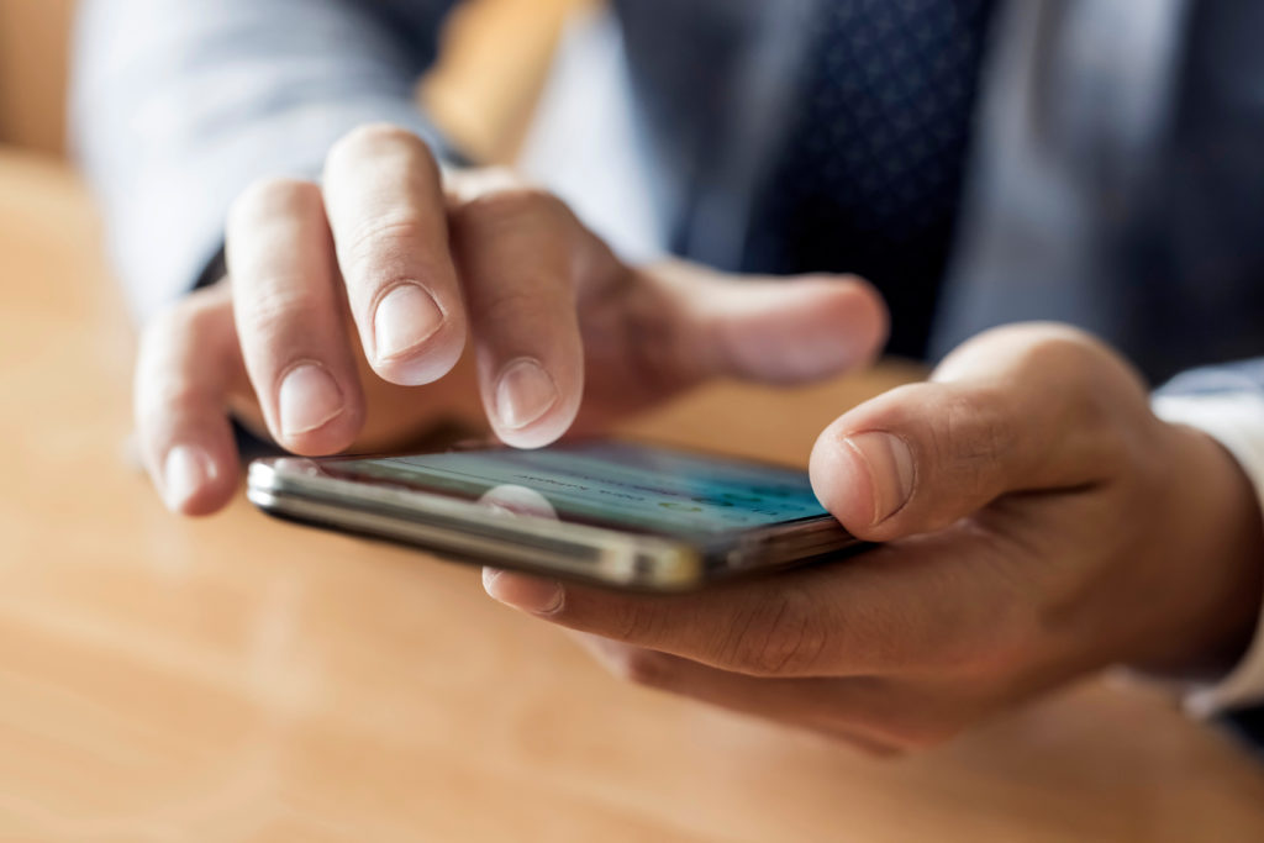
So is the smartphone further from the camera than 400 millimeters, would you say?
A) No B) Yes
A
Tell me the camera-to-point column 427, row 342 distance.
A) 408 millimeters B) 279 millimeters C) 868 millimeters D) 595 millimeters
B
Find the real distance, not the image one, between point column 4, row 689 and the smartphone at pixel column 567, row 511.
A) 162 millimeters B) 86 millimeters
A
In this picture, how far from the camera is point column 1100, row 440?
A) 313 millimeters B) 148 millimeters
A
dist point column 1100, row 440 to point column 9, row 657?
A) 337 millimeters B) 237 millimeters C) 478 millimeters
B
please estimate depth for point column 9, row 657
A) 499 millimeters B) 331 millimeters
B
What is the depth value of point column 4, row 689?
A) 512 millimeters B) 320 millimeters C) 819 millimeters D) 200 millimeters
B
